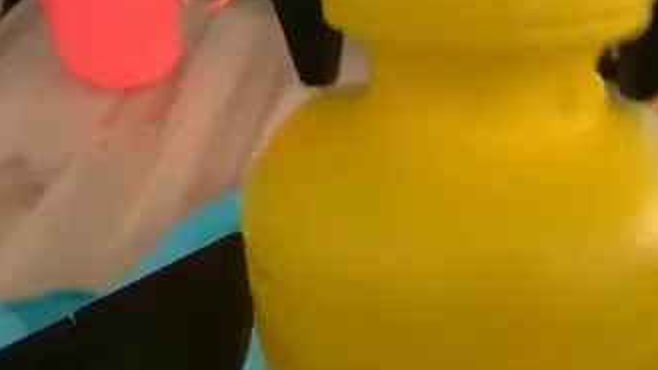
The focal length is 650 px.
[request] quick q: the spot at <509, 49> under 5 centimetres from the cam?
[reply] no
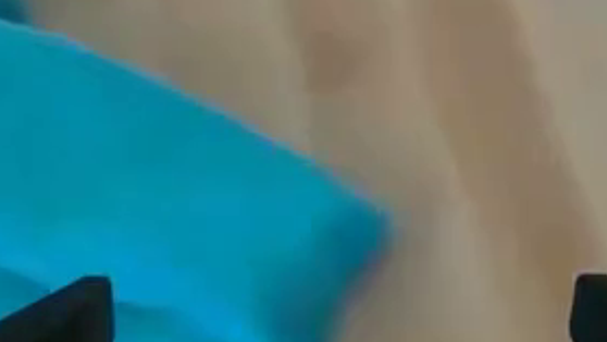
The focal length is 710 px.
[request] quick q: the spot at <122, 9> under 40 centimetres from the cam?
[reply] yes
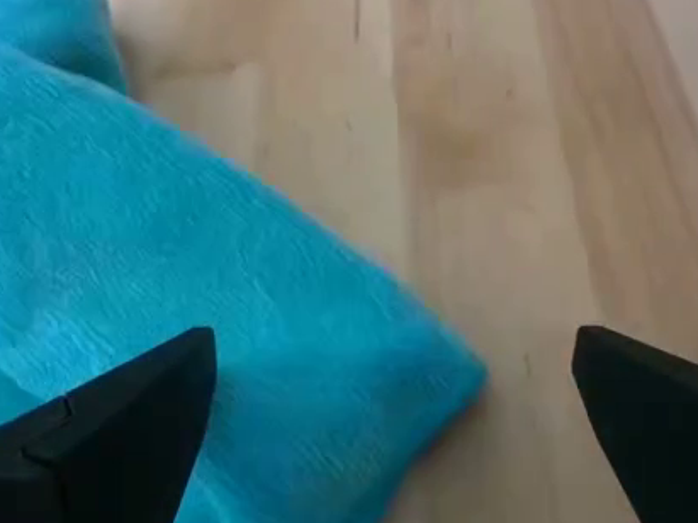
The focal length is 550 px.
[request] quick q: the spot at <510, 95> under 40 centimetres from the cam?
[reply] yes
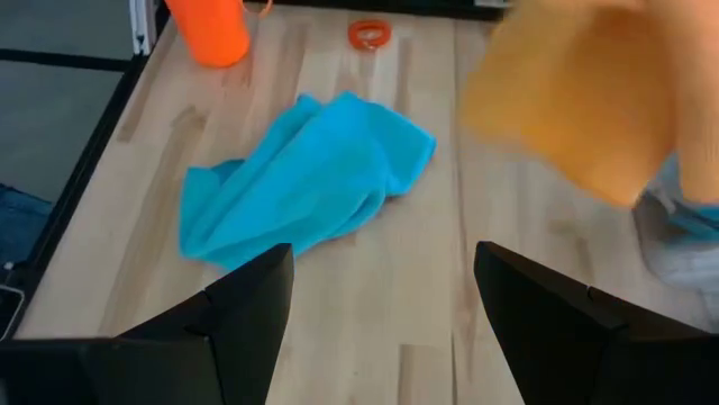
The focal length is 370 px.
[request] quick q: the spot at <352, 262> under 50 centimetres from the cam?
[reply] yes
